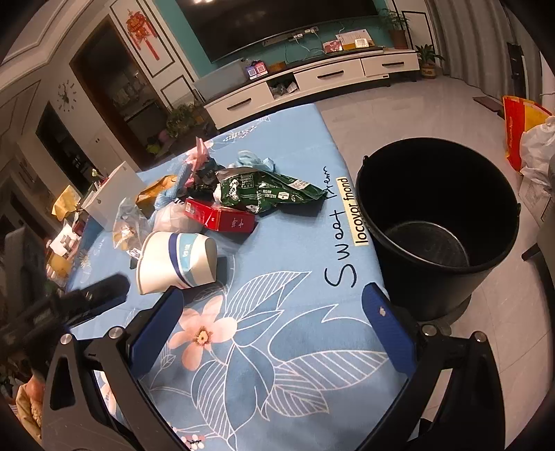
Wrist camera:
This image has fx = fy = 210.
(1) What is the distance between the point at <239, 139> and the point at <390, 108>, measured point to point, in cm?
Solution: 127.9 cm
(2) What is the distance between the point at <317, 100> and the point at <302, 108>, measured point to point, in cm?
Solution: 145.4 cm
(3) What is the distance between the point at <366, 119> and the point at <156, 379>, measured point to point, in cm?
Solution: 152.6 cm
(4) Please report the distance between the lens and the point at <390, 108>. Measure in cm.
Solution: 117.9 cm
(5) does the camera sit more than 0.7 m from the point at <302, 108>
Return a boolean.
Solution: false
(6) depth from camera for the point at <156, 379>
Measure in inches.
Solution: 7.0 in
